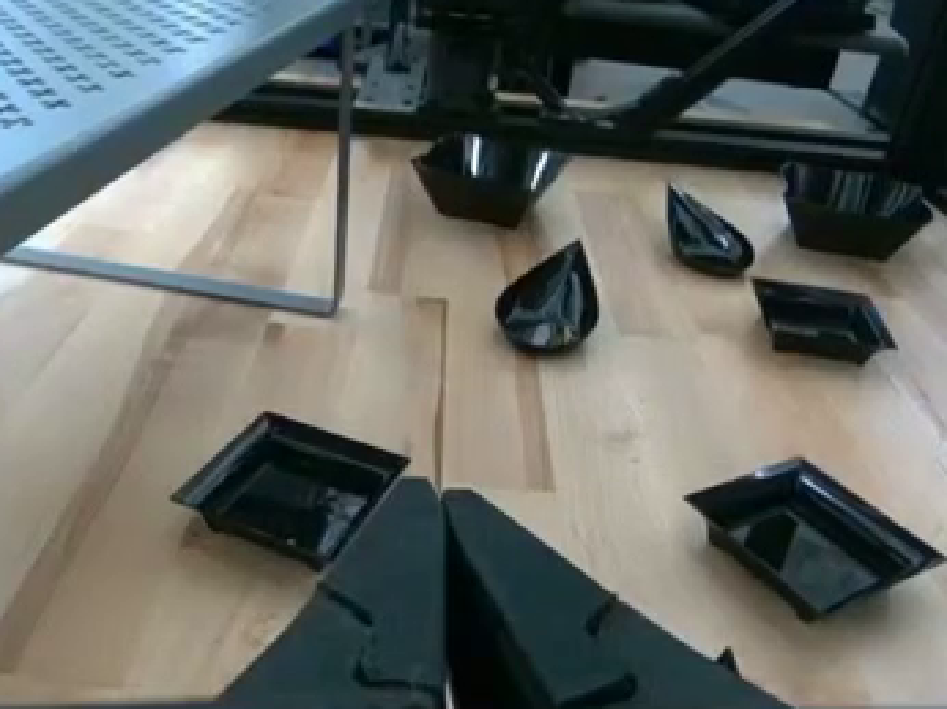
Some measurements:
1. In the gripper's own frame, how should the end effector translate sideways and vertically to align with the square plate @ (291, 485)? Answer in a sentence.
In the gripper's frame, pointing the fingers straight at the square plate @ (291, 485) calls for a shift of 3.9 cm to the left and 9.6 cm down.
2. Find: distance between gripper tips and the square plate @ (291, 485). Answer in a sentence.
From the end effector fingertips to the square plate @ (291, 485) it is 22.2 cm.
